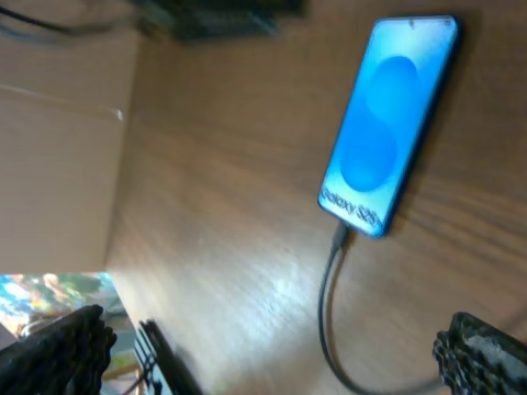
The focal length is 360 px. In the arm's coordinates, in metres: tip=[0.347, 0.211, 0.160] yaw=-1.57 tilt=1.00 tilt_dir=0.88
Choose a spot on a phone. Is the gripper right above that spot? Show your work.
Phone: pixel (412, 44)
Where the gripper would land: (508, 285)
Gap right in the picture: about -0.046 m
Gap up in the picture: about 0.165 m
Picture right, in the arm's axes = (cos(yaw), sin(yaw)) = (cos(-1.57), sin(-1.57)) = (0.001, -1.000)
Picture up, in the arm's axes = (-sin(yaw), cos(yaw)) = (1.000, 0.001)
Move = gap right * picture right + gap up * picture up = -0.046 * (0.001, -1.000) + 0.165 * (1.000, 0.001) = (0.165, 0.046) m
Goal = tip + move = (0.347, 0.211) + (0.165, 0.046) = (0.512, 0.257) m
Distance to move = sqrt(0.165^2 + 0.046^2) = 0.171 m
Lined up (within 0.02 m)? 0.171 >= 0.02, so no
